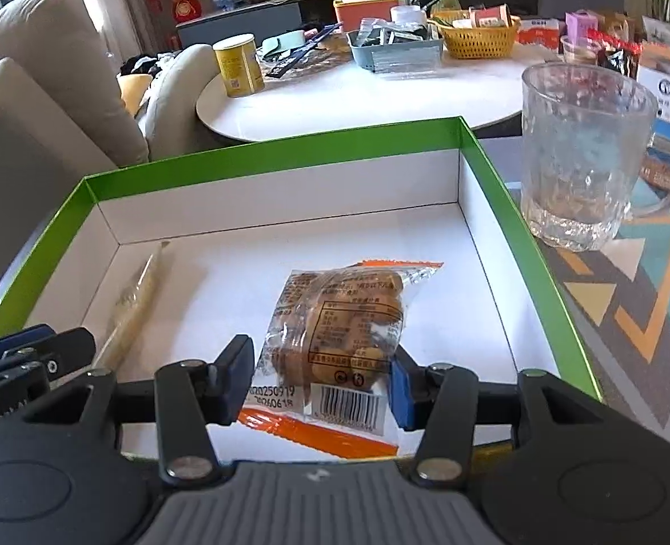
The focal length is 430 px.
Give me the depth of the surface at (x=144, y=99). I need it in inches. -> 34.4 inches.
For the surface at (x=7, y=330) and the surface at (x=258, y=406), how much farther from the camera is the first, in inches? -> 2.0 inches.
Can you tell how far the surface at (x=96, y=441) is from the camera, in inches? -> 2.2 inches.
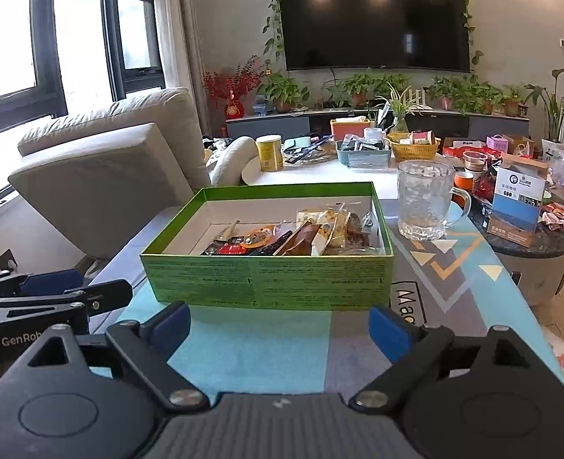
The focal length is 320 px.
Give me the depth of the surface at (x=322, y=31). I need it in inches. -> 84.7 inches.
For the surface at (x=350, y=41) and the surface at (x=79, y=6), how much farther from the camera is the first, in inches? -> 37.1 inches.
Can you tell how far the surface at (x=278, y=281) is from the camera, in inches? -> 12.3 inches.
